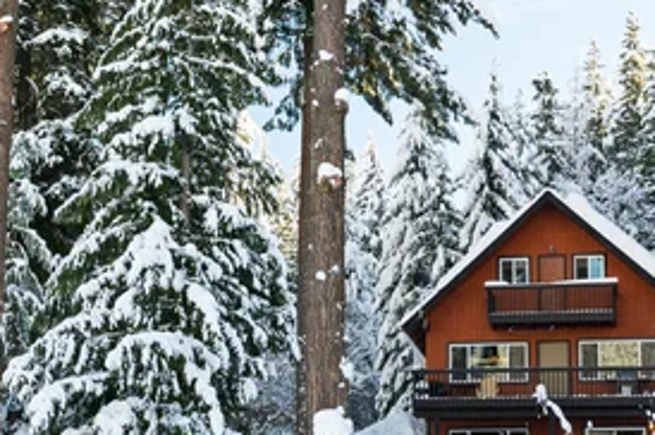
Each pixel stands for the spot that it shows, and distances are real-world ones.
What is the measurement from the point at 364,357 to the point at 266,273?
1456 inches

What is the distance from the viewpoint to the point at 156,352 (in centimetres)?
1178

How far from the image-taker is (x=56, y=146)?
18619mm

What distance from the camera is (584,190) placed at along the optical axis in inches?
1839

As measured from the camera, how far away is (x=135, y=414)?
1171 centimetres

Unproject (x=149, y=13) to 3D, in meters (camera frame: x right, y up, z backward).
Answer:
(-2.43, 2.78, -13.14)

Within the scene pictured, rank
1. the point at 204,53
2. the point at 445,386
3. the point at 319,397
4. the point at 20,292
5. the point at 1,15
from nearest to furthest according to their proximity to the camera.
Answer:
1. the point at 319,397
2. the point at 1,15
3. the point at 204,53
4. the point at 20,292
5. the point at 445,386

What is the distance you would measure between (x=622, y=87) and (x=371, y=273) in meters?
17.8

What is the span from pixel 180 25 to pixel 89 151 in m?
5.45

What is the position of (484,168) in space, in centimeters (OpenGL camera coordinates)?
(566, 175, -3430)

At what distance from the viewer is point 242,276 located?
13633 mm

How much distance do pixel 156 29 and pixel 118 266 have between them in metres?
3.25

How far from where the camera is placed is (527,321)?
94.9 ft

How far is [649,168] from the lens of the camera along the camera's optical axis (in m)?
43.0

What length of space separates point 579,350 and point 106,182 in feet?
66.6

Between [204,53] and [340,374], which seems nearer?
[340,374]

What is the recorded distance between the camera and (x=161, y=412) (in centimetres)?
1187

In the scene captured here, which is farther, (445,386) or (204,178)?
(445,386)

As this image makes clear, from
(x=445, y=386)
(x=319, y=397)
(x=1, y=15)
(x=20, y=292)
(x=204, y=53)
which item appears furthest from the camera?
(x=445, y=386)

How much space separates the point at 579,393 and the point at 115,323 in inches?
731

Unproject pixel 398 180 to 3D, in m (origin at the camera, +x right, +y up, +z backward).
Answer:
(2.59, 1.34, -34.91)

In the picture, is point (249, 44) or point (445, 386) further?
point (445, 386)

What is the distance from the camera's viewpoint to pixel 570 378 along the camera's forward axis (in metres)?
27.3
